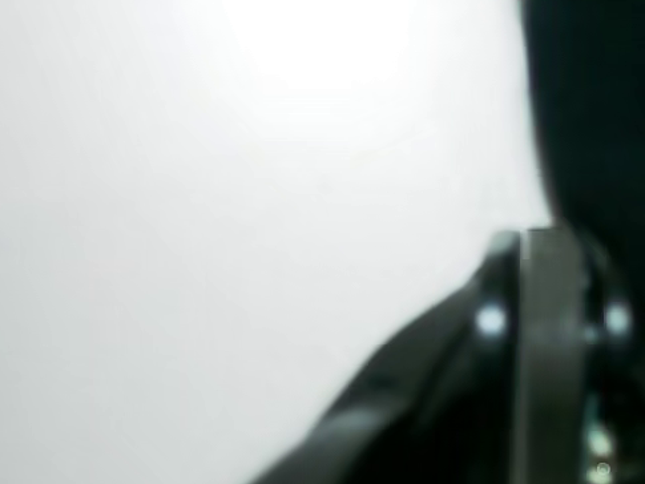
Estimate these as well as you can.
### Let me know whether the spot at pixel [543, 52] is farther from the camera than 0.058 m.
yes

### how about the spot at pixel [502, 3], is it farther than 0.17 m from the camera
no

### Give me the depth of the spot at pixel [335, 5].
0.124 m

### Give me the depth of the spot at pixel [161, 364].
0.121 m

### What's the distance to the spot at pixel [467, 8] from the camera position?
0.120 m

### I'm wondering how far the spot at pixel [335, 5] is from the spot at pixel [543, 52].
0.034 m

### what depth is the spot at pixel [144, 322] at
0.122 m

